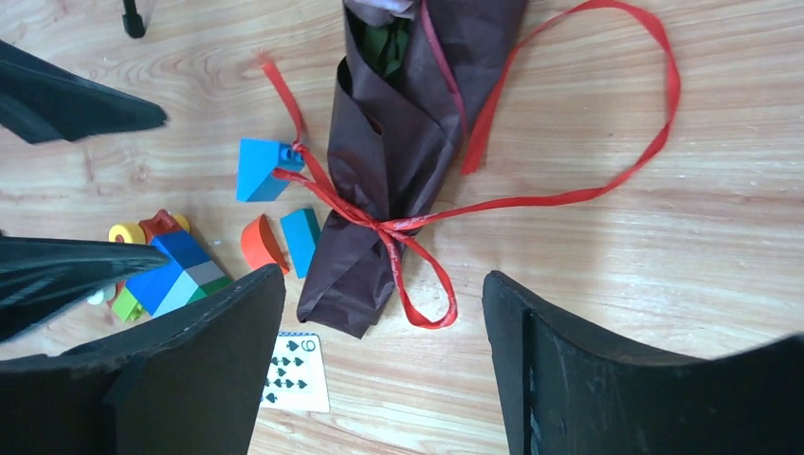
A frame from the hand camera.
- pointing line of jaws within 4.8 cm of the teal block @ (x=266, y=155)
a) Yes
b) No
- b
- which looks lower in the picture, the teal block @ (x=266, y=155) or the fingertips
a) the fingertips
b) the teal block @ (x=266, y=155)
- a
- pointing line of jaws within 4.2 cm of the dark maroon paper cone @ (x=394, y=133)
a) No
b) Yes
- b
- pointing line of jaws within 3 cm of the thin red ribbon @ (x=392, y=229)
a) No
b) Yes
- a
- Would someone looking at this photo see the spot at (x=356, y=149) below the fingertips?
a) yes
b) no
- b
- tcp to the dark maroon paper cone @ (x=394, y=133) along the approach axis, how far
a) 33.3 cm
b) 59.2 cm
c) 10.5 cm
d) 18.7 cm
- c
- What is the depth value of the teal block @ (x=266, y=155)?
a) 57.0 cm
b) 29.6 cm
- b
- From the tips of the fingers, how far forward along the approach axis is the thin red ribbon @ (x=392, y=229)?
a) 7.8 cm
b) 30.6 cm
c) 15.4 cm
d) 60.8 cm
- a
